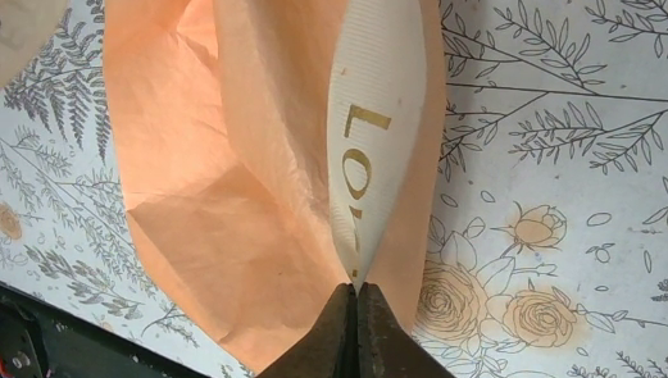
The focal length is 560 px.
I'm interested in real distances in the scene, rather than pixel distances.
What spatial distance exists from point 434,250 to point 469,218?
0.88 inches

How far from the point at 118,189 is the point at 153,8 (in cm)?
15.8

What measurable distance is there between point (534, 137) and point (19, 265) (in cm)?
37.6

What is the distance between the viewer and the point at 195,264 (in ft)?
0.715

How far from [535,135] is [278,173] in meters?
0.091

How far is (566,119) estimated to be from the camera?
0.598 feet

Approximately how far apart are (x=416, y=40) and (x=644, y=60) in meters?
0.084

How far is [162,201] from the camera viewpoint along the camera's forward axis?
0.226m

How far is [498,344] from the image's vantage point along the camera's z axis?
226 mm

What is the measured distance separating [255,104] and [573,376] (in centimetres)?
16.3

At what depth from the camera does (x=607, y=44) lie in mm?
169

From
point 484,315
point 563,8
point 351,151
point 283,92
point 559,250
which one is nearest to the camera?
point 351,151

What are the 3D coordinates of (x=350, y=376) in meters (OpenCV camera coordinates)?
(0.003, 0.031, 0.091)

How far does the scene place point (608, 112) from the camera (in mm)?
175

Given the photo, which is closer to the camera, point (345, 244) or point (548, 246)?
point (345, 244)

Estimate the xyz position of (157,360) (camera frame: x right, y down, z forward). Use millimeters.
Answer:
(-116, 114, 364)

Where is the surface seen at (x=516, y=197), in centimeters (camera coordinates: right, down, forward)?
(6.7, 0.3, 20.1)

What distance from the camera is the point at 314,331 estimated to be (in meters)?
0.106

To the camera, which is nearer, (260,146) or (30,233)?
(260,146)

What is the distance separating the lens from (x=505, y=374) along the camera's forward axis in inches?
9.02

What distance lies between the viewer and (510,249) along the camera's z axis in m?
0.208

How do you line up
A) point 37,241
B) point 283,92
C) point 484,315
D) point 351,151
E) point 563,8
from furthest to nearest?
point 37,241 > point 484,315 > point 563,8 > point 283,92 > point 351,151

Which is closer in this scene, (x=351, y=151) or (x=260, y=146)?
(x=351, y=151)
